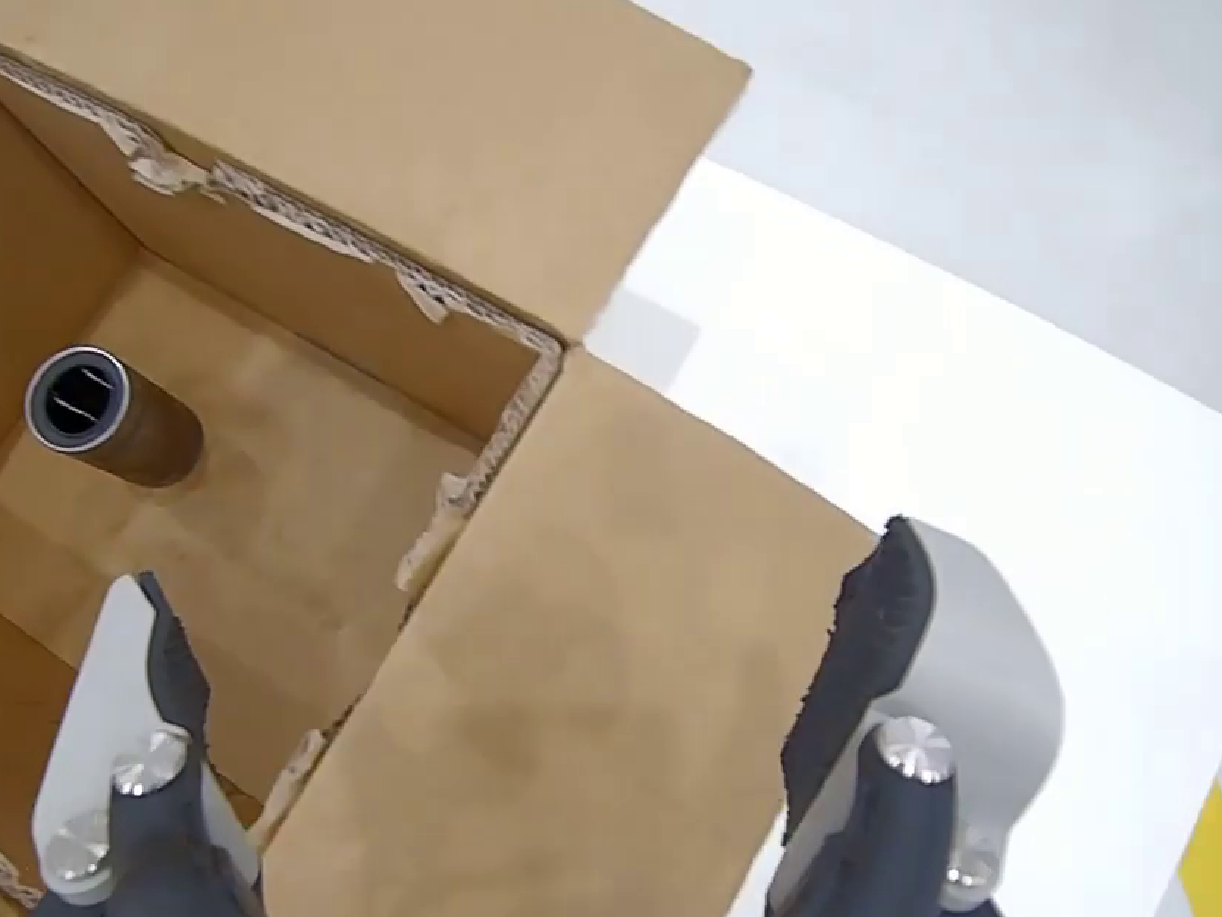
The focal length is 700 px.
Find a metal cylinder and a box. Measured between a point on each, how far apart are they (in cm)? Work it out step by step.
Metal cylinder: at (93, 410), depth ≈ 34.7 cm
Box: at (263, 130), depth ≈ 23.6 cm
Offset in the image plane ≈ 15.0 cm
Depth offset = 34.7 - 23.6 = 11.1 cm
Total distance = √(offset in the image plane² + depth offset²) = √(15.0² + 11.1²) = 18.7 cm
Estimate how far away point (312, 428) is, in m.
0.38
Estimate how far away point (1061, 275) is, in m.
0.98
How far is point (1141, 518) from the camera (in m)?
0.34
